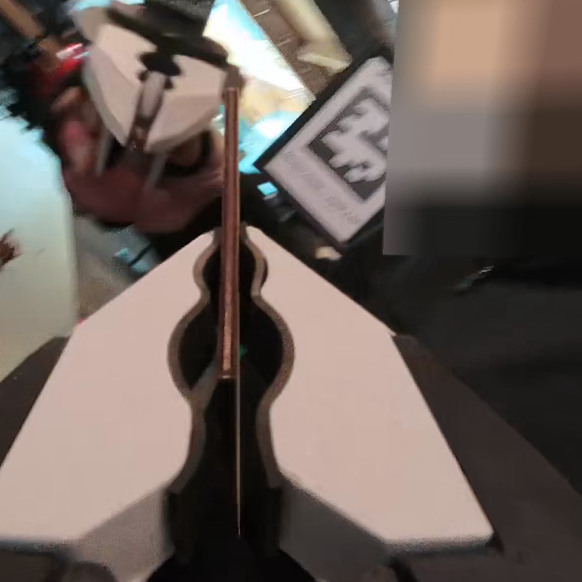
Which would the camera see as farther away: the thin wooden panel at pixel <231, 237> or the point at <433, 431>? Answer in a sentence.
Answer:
Comparing the point at <433, 431> and the thin wooden panel at pixel <231, 237>, the more distant object is the thin wooden panel at pixel <231, 237>.
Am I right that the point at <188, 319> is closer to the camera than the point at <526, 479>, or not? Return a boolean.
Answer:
False
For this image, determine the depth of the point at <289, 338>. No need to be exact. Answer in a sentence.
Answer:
The point at <289, 338> lies at roughly 4 inches from the camera.
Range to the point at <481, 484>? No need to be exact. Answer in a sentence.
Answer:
The camera's distance to the point at <481, 484> comes out to 3 inches.
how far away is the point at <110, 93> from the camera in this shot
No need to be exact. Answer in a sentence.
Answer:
The distance between the lens and the point at <110, 93> is 8 inches.
